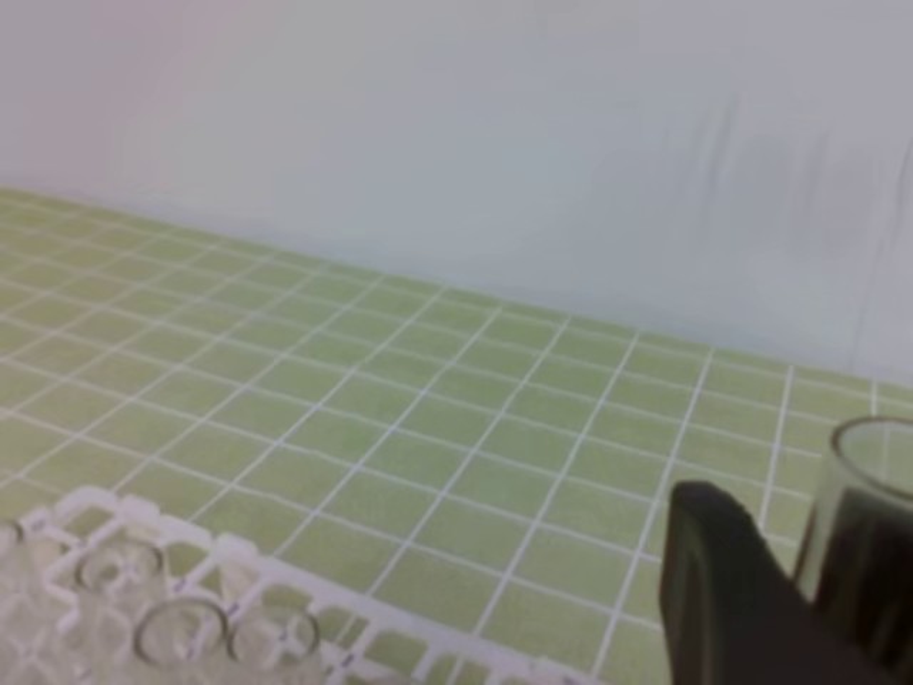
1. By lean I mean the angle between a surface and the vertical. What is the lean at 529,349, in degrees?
90
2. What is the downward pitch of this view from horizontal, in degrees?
28
